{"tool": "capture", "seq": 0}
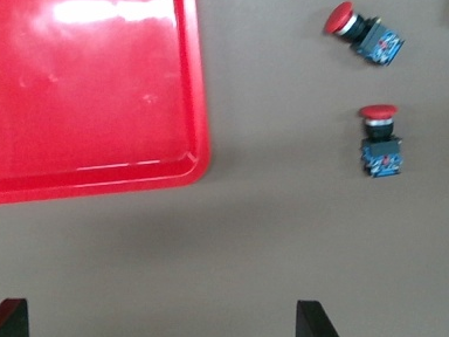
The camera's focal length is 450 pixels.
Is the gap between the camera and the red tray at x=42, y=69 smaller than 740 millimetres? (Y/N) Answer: Y.
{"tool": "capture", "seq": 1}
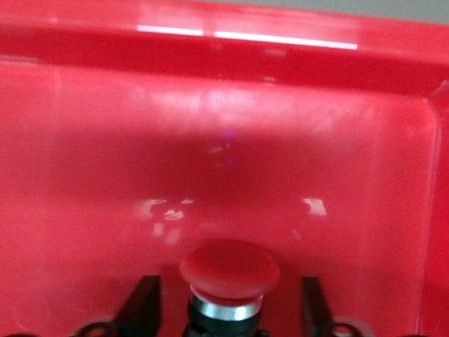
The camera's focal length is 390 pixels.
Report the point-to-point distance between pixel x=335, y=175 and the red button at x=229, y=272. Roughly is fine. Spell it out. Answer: Sixty-one millimetres.
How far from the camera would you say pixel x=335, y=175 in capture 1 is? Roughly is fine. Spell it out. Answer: One hundred sixty-five millimetres.
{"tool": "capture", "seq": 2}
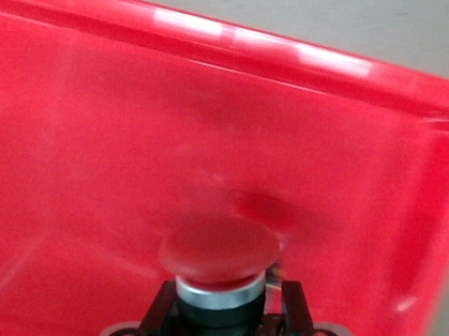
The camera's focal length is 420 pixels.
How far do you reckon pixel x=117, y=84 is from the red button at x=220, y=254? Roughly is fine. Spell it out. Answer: One hundred forty-one millimetres.
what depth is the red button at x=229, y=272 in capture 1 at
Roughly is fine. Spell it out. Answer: One hundred forty-seven millimetres.
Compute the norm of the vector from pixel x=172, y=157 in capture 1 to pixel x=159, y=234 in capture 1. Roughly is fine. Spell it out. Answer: Thirty-four millimetres.
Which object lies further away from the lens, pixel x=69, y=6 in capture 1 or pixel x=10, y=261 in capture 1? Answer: Pixel x=10, y=261 in capture 1.
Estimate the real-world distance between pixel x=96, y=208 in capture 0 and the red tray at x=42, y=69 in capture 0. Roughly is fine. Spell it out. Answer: One hundred seventy-one millimetres.
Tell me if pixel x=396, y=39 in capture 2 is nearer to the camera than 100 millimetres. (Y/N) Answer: N.
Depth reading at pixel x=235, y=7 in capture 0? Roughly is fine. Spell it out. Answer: Four hundred ninety-three millimetres.
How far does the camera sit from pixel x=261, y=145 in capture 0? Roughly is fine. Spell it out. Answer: Five hundred thirty millimetres.
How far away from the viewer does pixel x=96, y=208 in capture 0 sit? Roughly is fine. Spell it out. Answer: Five hundred twenty-seven millimetres.
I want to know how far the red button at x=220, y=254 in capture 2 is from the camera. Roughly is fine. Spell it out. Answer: One hundred thirty-two millimetres.
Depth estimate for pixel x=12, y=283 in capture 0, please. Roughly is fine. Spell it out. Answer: Five hundred thirty-seven millimetres.
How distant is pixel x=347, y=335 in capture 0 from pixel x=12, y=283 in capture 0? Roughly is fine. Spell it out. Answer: Four hundred nineteen millimetres.
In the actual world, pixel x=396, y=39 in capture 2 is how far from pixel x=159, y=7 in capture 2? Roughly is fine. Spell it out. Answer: One hundred twenty-eight millimetres.
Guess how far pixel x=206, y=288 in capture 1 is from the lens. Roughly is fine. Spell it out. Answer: One hundred forty-two millimetres.
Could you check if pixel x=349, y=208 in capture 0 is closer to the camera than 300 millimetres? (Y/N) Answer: N.
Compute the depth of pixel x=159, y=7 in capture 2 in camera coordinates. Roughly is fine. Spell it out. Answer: One hundred ninety-two millimetres.
